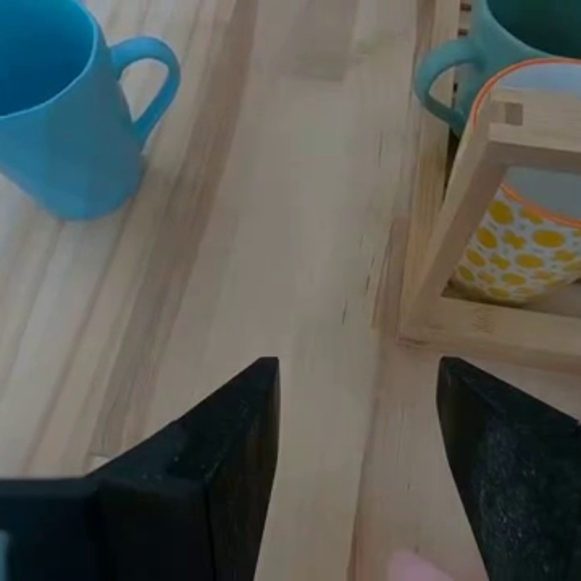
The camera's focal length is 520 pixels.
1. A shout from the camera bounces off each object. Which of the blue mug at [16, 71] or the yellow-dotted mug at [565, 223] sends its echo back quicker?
The yellow-dotted mug.
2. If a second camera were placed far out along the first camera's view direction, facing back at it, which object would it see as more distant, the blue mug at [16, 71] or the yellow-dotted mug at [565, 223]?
The yellow-dotted mug.
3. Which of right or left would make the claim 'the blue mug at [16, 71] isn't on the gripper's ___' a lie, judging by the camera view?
Left.
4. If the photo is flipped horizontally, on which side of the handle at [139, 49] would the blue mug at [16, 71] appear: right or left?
Right.
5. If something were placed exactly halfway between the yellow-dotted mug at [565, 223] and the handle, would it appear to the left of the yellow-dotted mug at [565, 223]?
Yes.
